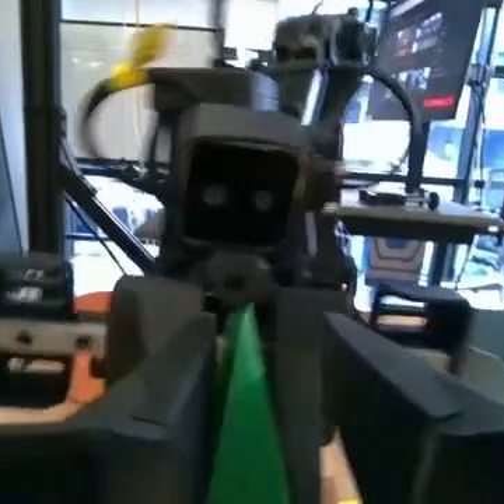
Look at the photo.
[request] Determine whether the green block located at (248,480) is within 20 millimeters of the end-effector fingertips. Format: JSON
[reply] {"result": false}
